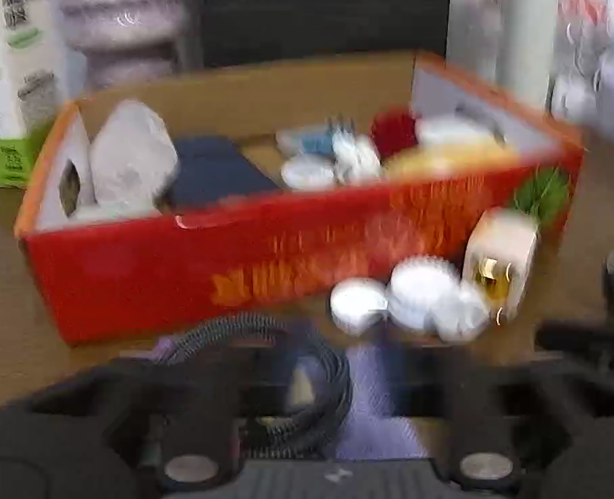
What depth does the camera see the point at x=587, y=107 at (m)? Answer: 0.501 meters
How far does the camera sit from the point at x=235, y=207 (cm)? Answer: 22.4 centimeters
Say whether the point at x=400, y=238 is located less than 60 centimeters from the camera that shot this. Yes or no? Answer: yes
